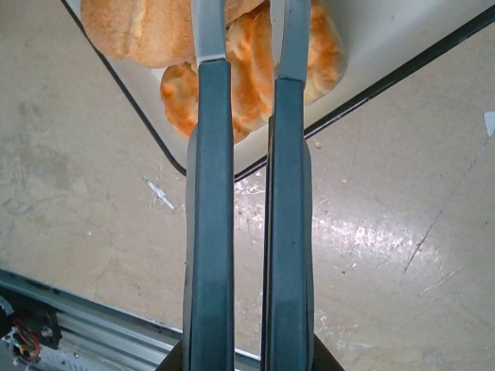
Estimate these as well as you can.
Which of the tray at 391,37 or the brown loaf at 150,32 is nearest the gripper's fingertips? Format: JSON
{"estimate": "brown loaf"}
